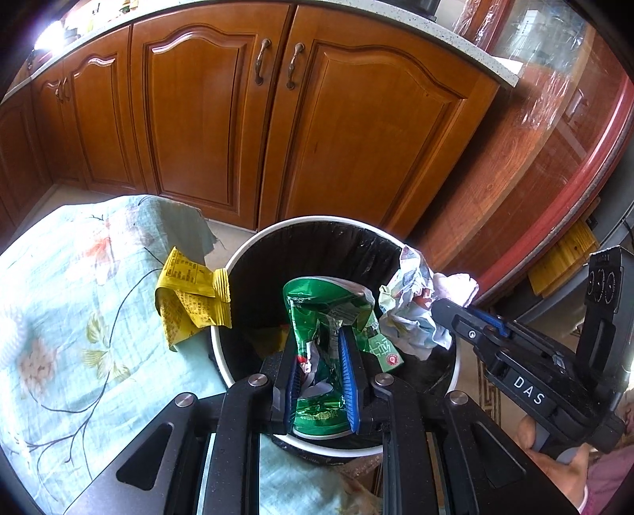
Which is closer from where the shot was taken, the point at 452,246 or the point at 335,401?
the point at 335,401

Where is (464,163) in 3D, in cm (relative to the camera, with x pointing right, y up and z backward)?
(41.5, 30.9, -58.4)

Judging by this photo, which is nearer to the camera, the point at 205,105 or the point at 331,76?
the point at 331,76

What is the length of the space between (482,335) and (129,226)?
32.5cm

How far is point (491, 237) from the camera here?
49.0cm

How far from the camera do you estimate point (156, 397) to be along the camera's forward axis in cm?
12.9

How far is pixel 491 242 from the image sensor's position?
19.31 inches

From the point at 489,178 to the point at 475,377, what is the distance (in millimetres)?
760

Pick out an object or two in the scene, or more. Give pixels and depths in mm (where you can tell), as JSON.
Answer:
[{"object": "glass-fronted wooden cabinet", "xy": [554, 151]}, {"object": "round white bin", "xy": [237, 262], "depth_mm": 187}, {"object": "pale blue flowered cloth", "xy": [79, 317]}, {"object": "paper", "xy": [412, 313], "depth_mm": 163}, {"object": "crumpled green snack bag", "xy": [329, 301], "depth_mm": 115}, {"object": "yellow wrapper", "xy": [186, 293], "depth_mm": 143}]

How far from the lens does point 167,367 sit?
0.472 feet

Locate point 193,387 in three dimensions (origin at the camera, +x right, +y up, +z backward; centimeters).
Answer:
(-8.6, -8.0, -14.1)

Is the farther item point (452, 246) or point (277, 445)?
point (452, 246)

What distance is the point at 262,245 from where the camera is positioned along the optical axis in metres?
0.207

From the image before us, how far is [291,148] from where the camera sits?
55.7 cm

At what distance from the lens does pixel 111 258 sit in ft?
0.577

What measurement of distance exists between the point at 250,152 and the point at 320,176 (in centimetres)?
19.2

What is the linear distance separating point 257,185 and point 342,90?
351mm

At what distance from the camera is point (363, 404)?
7.0 cm
